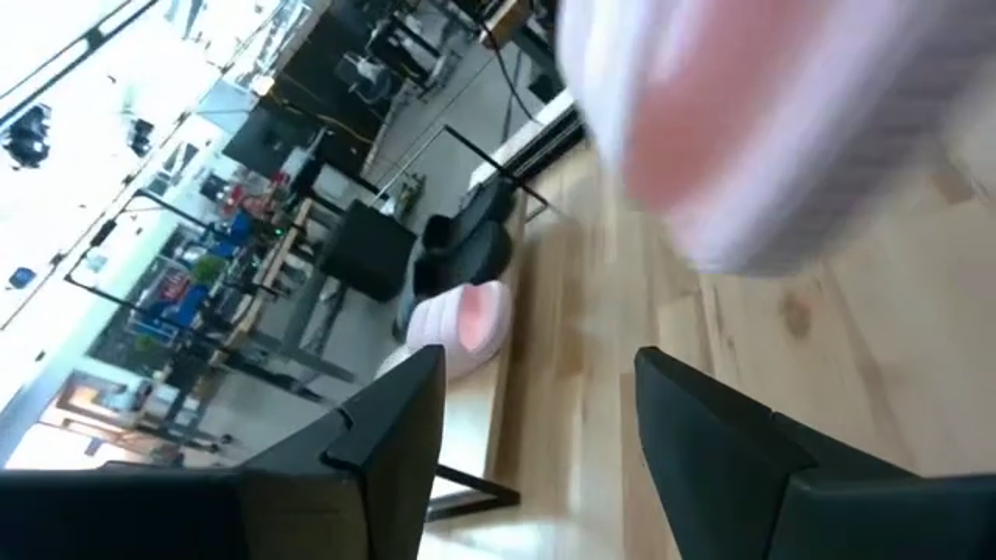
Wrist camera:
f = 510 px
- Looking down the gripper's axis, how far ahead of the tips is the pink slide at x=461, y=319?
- 40.1 cm
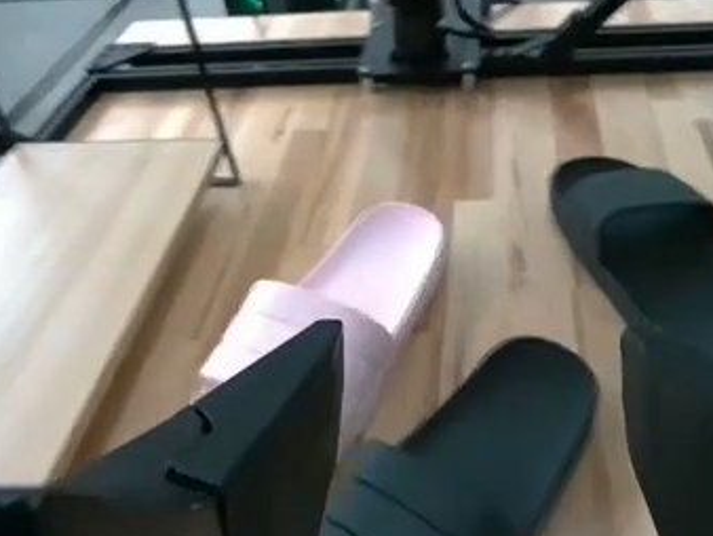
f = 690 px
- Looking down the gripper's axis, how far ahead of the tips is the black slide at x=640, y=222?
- 35.6 cm
